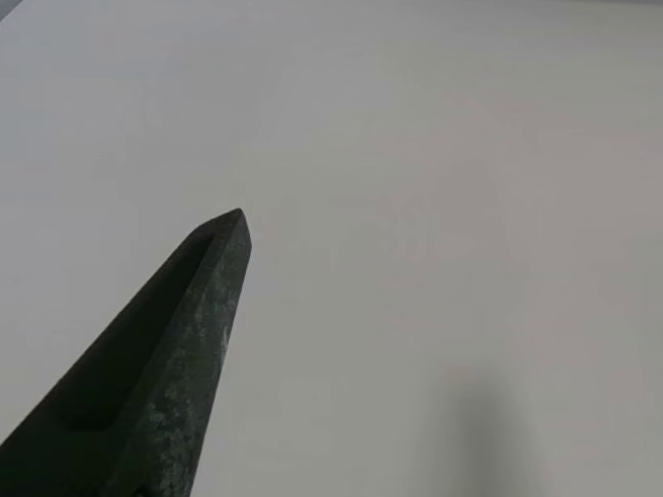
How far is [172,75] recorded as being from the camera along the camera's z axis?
334 millimetres

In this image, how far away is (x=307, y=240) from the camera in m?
0.245

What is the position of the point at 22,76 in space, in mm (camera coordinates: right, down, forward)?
(-145, -82, 338)

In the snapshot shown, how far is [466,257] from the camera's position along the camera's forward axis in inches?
9.18

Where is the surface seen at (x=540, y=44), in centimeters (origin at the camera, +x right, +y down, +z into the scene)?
(11.4, -11.2, 34.4)

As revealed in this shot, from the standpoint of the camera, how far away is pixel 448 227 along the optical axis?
0.245m

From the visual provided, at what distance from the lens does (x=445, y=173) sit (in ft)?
0.880

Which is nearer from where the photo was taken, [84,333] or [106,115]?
[84,333]

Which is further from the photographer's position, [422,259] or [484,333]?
[422,259]

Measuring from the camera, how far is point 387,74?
1.069ft

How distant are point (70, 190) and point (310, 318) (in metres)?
0.118

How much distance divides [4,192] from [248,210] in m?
0.096

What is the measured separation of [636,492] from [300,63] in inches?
9.99

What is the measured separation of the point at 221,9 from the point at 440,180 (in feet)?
0.631

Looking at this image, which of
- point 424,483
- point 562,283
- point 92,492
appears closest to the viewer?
point 92,492

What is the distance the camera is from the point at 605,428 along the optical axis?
0.180m

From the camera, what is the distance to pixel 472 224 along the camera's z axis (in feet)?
0.805

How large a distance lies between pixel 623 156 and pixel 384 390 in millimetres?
156

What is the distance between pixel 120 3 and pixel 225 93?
121 millimetres

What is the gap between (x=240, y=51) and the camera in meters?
0.349

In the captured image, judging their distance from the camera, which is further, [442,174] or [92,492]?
[442,174]

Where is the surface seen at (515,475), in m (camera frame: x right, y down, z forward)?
(0.051, 0.063, 0.174)

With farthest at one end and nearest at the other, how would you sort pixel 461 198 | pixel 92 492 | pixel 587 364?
pixel 461 198, pixel 587 364, pixel 92 492
